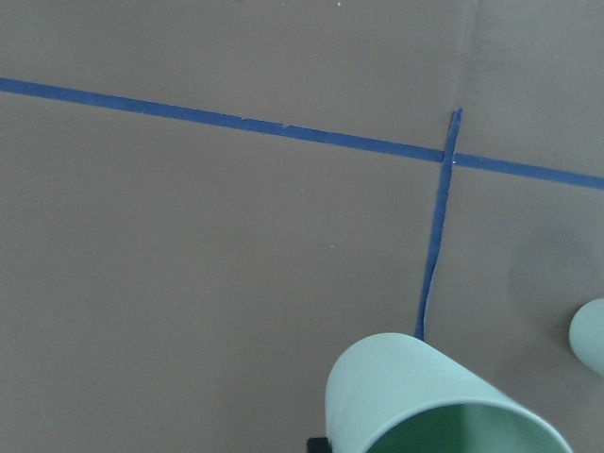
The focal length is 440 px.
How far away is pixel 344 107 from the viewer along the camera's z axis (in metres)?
0.356

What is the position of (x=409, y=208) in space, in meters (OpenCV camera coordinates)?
(0.088, -0.017, 0.360)

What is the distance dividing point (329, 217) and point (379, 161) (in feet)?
0.201

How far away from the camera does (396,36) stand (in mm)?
354

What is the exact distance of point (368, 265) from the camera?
0.359m

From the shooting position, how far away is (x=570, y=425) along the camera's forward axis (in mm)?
376

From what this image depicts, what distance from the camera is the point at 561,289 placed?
0.372 meters

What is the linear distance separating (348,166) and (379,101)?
58mm

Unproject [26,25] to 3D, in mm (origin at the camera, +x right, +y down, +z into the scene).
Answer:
(-216, -160, 341)

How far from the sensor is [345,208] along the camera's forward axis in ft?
1.175

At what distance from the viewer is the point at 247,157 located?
354 mm

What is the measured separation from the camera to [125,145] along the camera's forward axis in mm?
348

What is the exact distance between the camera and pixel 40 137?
0.344 m

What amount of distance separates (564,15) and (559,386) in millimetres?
314

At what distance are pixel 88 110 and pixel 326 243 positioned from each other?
0.709 ft

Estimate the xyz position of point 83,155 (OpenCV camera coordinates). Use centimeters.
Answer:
(-17.3, -5.8, 34.6)

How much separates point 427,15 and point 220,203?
0.743 ft

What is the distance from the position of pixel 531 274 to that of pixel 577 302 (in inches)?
1.92
